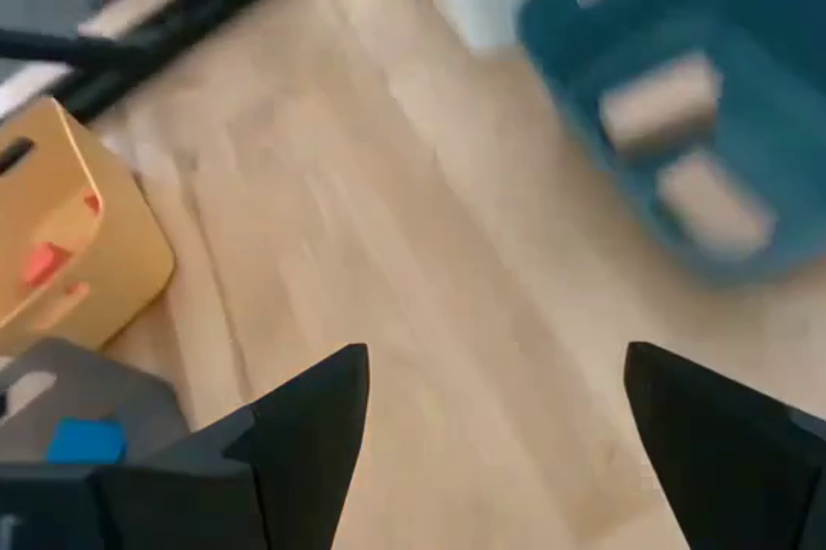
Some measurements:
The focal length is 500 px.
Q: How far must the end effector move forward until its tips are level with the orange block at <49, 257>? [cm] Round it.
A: about 28cm
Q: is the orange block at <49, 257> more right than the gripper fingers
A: no
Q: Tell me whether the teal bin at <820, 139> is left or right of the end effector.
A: right
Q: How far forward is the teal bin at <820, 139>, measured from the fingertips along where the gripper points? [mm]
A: about 183mm
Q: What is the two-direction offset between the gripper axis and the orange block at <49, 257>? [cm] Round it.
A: left 33cm / down 7cm
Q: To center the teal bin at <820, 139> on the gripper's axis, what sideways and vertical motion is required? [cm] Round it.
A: right 20cm / up 3cm
